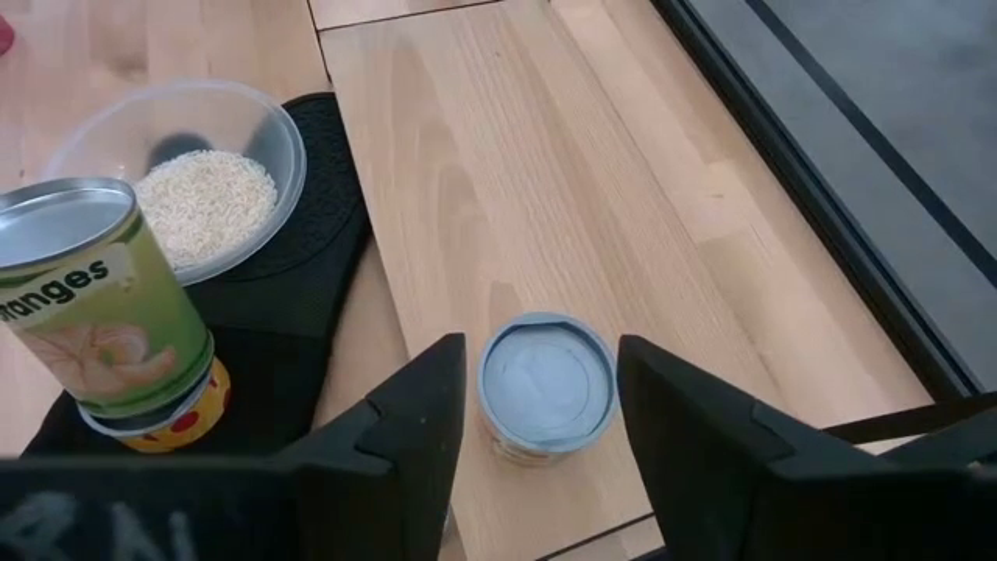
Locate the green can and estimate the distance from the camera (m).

(94,312), 0.212 m

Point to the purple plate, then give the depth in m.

can't see any purple plate

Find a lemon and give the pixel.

no lemon in view

